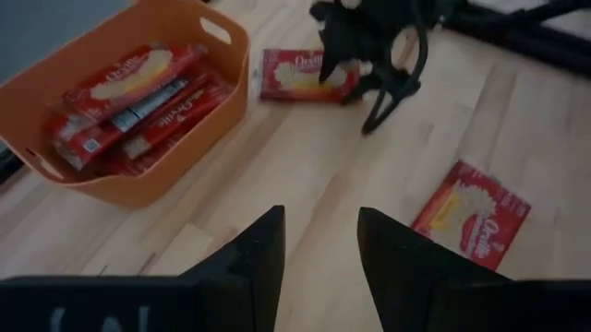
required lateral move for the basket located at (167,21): Left
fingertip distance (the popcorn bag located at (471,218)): 34.8 cm
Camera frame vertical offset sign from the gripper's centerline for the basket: Up
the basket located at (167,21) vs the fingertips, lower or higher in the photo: Higher
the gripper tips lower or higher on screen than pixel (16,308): Higher
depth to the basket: 42.6 cm
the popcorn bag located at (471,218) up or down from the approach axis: Down
